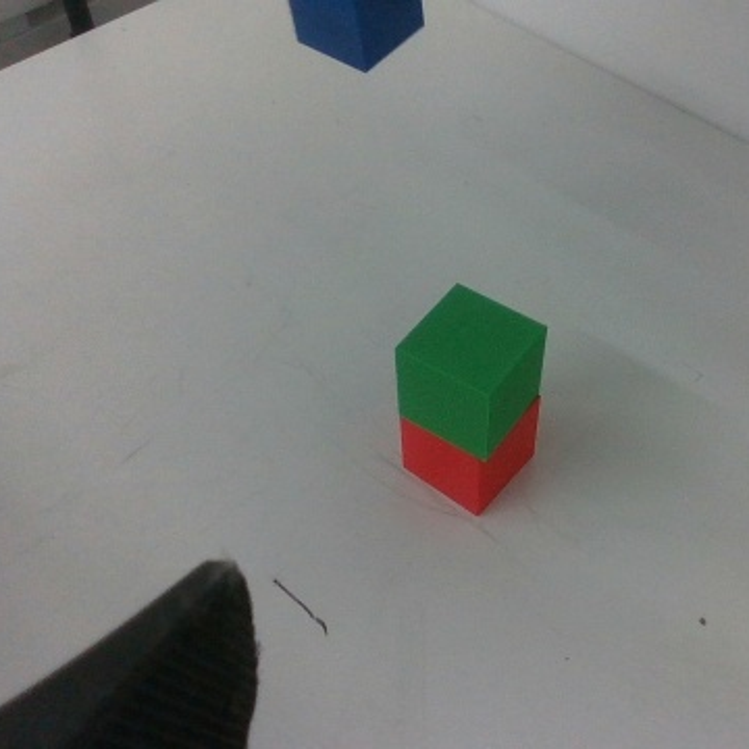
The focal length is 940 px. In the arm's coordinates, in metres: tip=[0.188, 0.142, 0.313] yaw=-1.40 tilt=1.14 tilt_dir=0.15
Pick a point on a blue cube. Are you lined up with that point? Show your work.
Blue cube: at (344, 38)
Going straight down, the gripper lands: below the picture
Gap right in the picture ≈ -0.076 m
Gap up in the picture ≈ 0.401 m
Picture right, in the arm's axes = (cos(yaw), sin(yaw)) = (cos(-1.40), sin(-1.40)) = (0.170, -0.985)
Picture up, in the arm's axes = (-sin(yaw), cos(yaw)) = (0.985, 0.170)
Move = gap right · picture right + gap up · picture up = -0.076 · (0.170, -0.985) + 0.401 · (0.985, 0.170) = (0.382, 0.143) m
Goal = tip + move = (0.188, 0.142) + (0.382, 0.143) = (0.570, 0.285) m
Distance to move = √(0.382² + 0.143²) = 0.408 m
Lined up (within 0.02 m)? 0.408 ≥ 0.02, so no
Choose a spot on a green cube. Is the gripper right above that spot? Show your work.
Green cube: at (473, 350)
Going straight down, the gripper lands: below the picture
Gap right in the picture ≈ -0.004 m
Gap up in the picture ≈ 0.240 m
Picture right, in the arm's axes = (cos(yaw), sin(yaw)) = (cos(-1.40), sin(-1.40)) = (0.170, -0.985)
Picture up, in the arm's axes = (-sin(yaw), cos(yaw)) = (0.985, 0.170)
Move = gap right · picture right + gap up · picture up = -0.004 · (0.170, -0.985) + 0.240 · (0.985, 0.170) = (0.236, 0.045) m
Goal = tip + move = (0.188, 0.142) + (0.236, 0.045) = (0.424, 0.187) m
Distance to move = √(0.236² + 0.045²) = 0.240 m
Lined up (within 0.02 m)? 0.240 ≥ 0.02, so no
